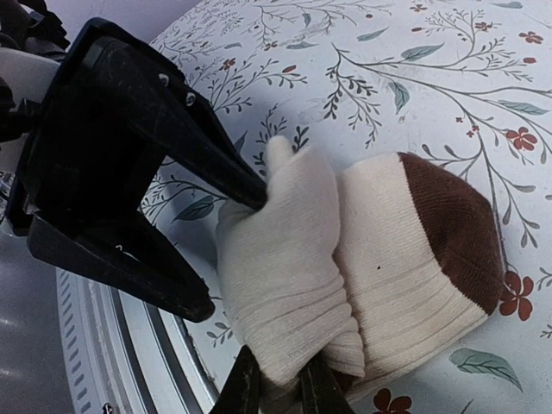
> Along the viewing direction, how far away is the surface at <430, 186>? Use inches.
3.6
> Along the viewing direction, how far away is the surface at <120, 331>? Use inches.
6.2
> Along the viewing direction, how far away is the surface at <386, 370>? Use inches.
3.3
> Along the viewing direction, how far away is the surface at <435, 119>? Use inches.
5.1
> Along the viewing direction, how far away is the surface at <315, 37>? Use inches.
8.4
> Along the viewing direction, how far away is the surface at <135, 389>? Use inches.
5.2
